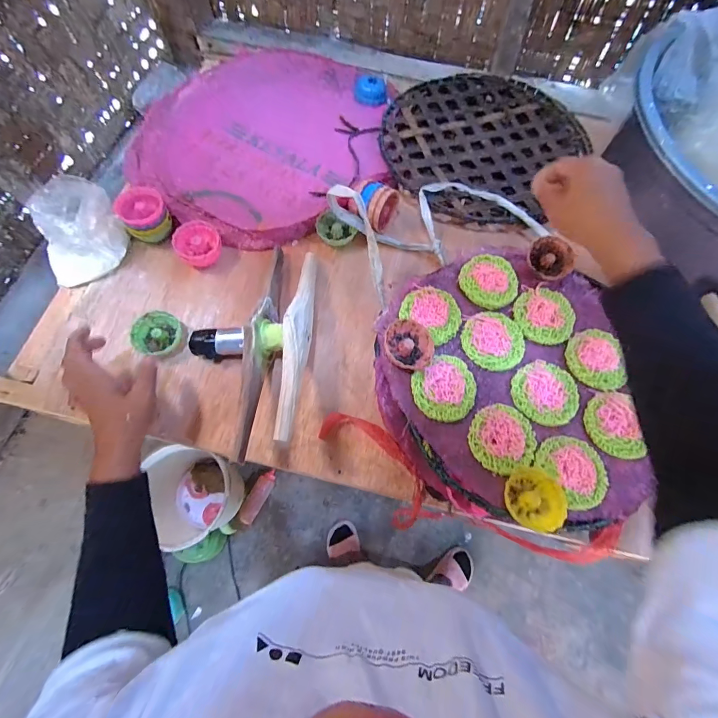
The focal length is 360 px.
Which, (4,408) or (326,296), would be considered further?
(4,408)

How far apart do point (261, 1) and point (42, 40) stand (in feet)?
1.460

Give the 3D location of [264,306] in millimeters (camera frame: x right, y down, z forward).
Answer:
(-121, -67, 464)

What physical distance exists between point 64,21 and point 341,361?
0.772 metres

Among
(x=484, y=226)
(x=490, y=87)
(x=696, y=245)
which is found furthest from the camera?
(x=490, y=87)

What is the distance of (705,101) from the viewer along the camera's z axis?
18.90 inches

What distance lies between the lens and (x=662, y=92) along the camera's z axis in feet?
1.578

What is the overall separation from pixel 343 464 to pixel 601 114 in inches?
31.81

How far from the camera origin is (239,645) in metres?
0.263

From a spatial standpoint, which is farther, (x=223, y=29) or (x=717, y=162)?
(x=223, y=29)

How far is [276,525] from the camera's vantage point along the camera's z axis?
125.8cm

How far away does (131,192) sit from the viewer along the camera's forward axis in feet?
1.685

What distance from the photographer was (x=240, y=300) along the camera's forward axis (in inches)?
20.45

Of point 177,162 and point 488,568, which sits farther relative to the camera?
point 488,568

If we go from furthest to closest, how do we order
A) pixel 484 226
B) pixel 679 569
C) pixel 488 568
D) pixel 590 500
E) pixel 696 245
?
pixel 488 568, pixel 484 226, pixel 696 245, pixel 590 500, pixel 679 569

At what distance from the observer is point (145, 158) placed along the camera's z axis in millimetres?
594

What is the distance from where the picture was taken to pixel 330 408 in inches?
18.39

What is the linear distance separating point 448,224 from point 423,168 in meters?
0.099

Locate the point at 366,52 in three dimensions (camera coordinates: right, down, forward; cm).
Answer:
(1.7, -68.1, 80.4)

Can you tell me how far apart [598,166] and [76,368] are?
0.562 metres

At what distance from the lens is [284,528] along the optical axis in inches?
49.49

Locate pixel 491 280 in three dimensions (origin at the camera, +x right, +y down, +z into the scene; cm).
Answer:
(17.9, -10.7, 48.9)

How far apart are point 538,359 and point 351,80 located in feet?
1.970
